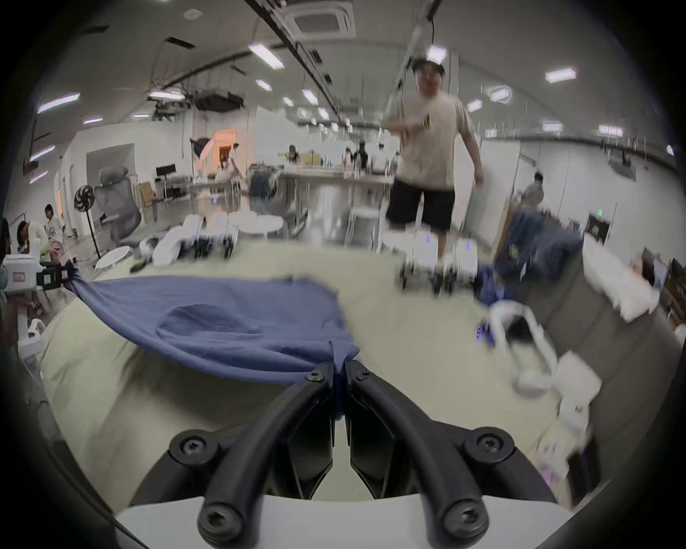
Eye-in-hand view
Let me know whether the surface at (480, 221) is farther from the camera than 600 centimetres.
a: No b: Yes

a

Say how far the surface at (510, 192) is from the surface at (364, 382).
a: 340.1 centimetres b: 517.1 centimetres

a

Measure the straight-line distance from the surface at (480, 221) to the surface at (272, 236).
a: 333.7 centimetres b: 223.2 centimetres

a

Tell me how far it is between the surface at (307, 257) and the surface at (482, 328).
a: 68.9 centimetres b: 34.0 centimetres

a

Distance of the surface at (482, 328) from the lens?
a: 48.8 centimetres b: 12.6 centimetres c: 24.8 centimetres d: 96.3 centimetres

a

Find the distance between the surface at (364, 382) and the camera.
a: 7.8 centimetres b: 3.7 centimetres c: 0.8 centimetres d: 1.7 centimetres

a

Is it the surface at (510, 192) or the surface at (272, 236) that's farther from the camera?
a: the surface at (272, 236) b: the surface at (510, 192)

b

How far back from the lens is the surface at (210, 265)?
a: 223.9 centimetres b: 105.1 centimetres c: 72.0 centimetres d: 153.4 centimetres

c

